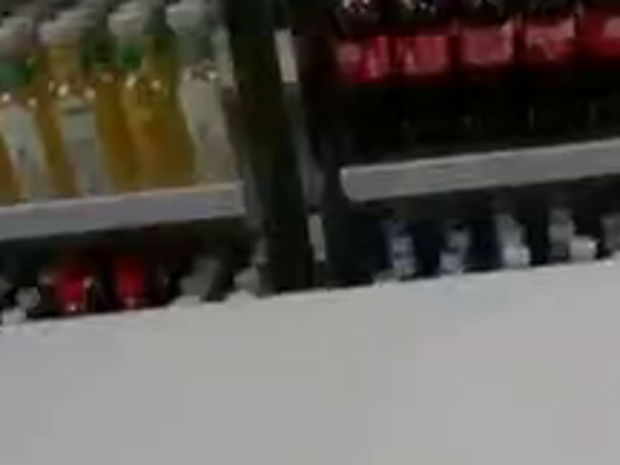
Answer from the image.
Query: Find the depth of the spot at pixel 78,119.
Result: 46 in.
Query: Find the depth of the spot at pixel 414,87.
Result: 44 in.
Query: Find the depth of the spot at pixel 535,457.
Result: 17 in.
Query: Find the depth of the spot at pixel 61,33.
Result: 45 in.
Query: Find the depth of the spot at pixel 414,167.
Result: 43 in.
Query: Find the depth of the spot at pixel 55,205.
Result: 46 in.
